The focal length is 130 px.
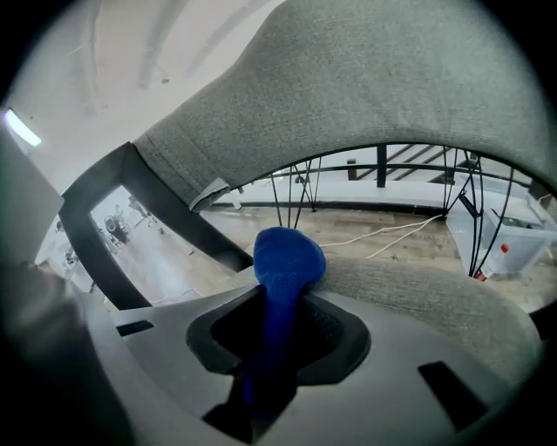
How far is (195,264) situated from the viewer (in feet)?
3.085

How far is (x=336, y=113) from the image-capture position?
0.366 feet

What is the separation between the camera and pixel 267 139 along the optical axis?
13.4 centimetres

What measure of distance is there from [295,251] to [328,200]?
85.3cm

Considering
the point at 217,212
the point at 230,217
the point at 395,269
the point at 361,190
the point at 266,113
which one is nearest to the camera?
the point at 395,269

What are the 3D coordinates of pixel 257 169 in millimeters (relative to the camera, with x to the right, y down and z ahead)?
(-25, -64, 151)

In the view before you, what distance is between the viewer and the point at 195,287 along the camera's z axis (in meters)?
0.754

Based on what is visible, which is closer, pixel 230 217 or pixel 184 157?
pixel 184 157

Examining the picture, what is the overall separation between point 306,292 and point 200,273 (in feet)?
3.307

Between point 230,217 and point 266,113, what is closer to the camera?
point 266,113

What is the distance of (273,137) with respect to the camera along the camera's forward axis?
0.438 feet

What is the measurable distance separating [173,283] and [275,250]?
1.237 metres

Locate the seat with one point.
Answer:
(417, 297)

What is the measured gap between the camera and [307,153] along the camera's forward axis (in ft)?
0.475

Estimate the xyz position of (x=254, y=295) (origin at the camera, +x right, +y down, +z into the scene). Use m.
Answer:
(-0.017, 0.051, 0.086)

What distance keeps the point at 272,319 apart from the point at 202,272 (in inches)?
38.05

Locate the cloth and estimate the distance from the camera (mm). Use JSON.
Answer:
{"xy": [287, 262], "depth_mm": 104}

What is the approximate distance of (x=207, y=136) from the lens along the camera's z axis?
0.116 metres

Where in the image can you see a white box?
(509, 239)

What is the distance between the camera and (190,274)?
34.26 inches
